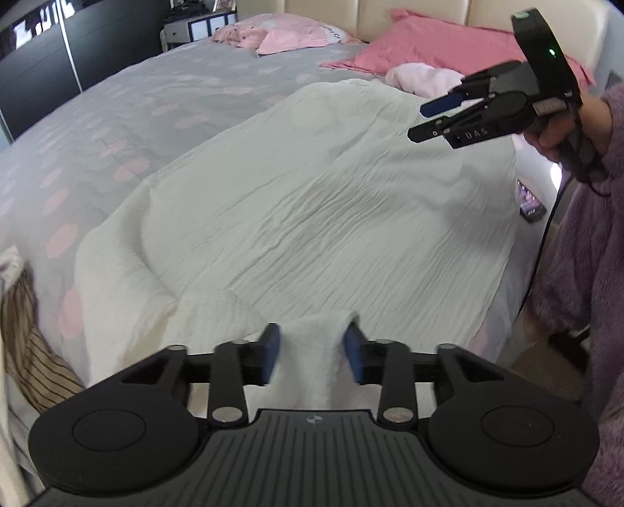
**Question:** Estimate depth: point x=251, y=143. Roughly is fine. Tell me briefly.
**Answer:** The range from the camera to point x=251, y=143 is 447mm.

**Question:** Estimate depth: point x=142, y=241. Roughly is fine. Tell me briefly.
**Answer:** The range from the camera to point x=142, y=241 is 322mm.

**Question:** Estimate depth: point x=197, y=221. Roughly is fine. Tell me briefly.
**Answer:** The range from the camera to point x=197, y=221 is 342mm.

